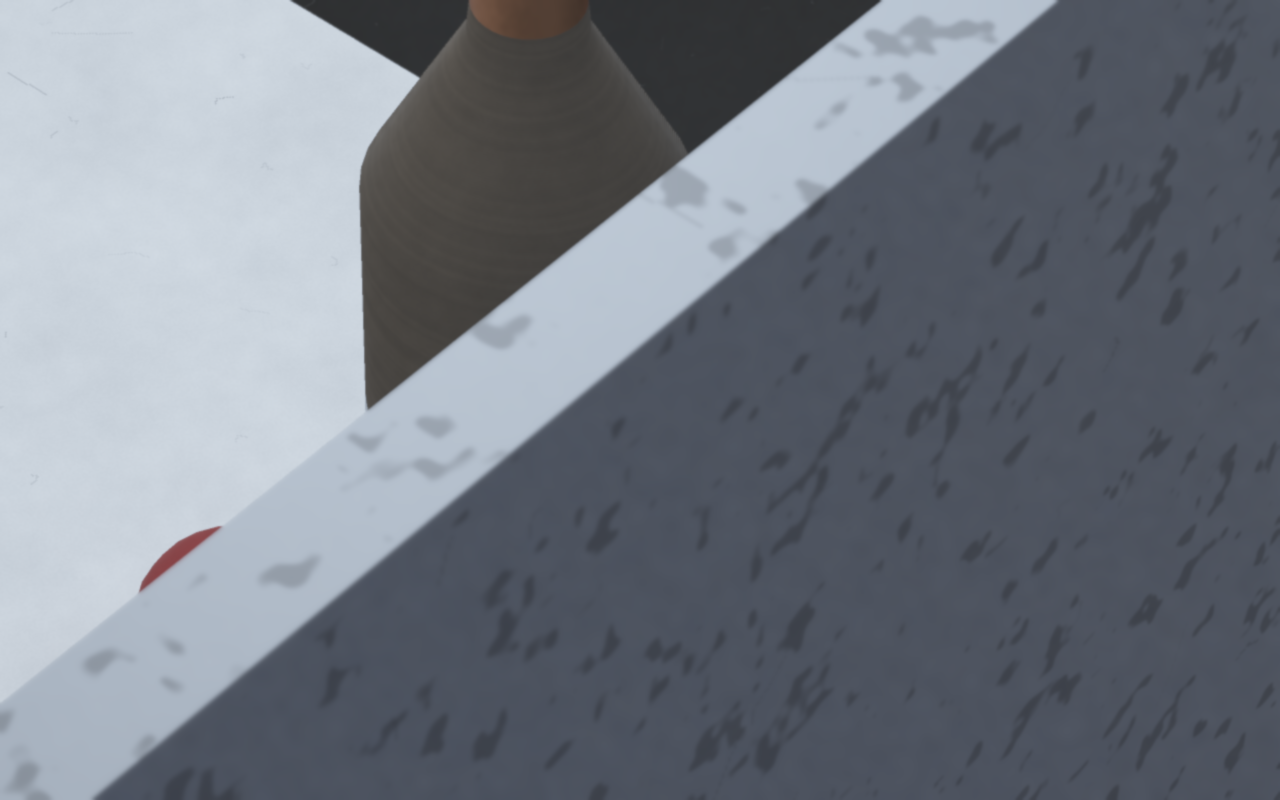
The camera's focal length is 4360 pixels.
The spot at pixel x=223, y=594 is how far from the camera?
57.7 cm
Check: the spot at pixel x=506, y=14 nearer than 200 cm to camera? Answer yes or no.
yes
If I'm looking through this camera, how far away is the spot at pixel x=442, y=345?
113.1 cm
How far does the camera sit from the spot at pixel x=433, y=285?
111.7 cm
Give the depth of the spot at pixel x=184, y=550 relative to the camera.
128.9 cm
